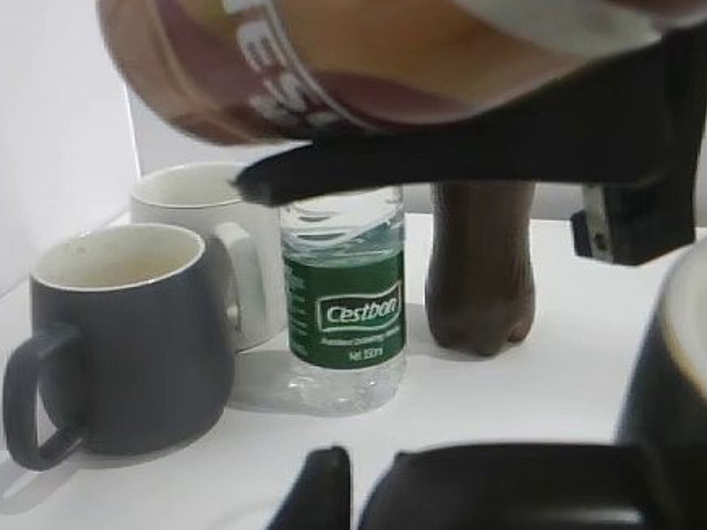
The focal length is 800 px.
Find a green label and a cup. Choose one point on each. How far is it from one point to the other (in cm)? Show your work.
Green label: pixel (344, 308), depth ≈ 36.1 cm
Cup: pixel (128, 354), depth ≈ 33.7 cm
Offset in the image plane ≈ 9.3 cm
Depth offset = 36.1 - 33.7 = 2.4 cm
Distance = sqrt(offset in the image plane^2 + depth offset^2) = sqrt(9.3^2 + 2.4^2) = 9.6 cm
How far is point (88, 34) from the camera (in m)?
0.606
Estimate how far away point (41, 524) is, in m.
0.324
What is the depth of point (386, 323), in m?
0.372
